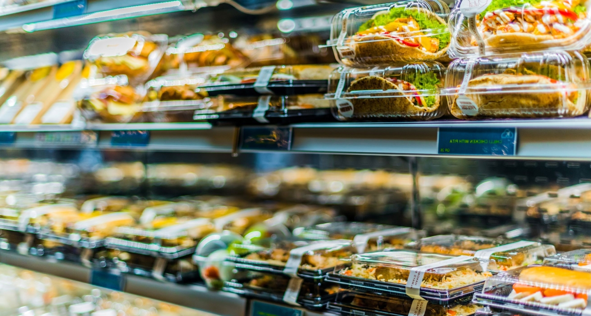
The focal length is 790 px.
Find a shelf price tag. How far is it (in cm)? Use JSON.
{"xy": [477, 141], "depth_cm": 91.8}
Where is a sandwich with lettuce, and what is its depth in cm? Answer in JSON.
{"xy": [401, 36], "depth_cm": 100.2}
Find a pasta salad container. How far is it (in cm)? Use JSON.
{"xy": [413, 274], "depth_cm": 94.4}
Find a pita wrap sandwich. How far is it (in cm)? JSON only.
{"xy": [523, 99], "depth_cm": 89.7}
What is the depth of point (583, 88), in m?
0.88
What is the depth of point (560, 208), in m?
1.22
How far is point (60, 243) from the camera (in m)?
1.45
